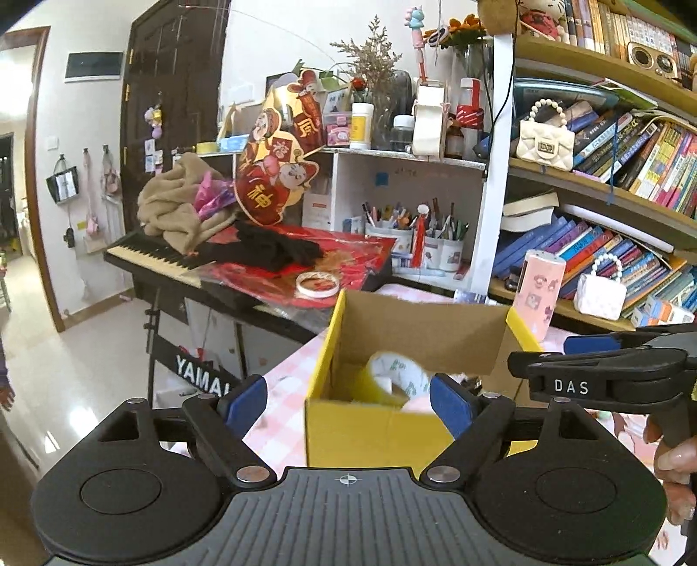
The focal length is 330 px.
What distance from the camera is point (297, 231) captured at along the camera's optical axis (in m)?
0.85

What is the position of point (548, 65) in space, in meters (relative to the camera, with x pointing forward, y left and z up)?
(0.505, -0.466, 0.553)

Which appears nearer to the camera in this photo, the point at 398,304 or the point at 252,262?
the point at 398,304

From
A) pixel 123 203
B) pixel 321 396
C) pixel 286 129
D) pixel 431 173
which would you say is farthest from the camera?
pixel 123 203

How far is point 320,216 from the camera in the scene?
0.91m

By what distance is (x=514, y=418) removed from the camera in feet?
0.27

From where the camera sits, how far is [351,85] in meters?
0.84

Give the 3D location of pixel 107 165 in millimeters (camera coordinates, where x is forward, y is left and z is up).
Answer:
(1668, 1710, 952)

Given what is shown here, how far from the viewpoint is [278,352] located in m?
1.19

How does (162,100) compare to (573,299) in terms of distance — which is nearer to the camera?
(573,299)

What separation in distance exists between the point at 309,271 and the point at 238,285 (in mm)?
168

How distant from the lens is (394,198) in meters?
0.99

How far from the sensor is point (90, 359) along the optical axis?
1441 millimetres

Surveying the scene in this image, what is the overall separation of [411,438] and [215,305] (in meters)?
0.53

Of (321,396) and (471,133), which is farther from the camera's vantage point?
(471,133)

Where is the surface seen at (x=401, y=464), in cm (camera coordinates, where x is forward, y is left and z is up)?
(25.6, -4.5, -14.3)

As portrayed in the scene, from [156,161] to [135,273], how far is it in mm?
1172

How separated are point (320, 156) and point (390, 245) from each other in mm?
313

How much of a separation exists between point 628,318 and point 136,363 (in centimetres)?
207.8

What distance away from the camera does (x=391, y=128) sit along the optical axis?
762mm

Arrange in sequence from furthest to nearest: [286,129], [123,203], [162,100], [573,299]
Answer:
[123,203] > [162,100] > [286,129] > [573,299]

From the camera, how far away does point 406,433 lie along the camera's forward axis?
237 millimetres

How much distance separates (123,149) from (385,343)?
236.8 cm
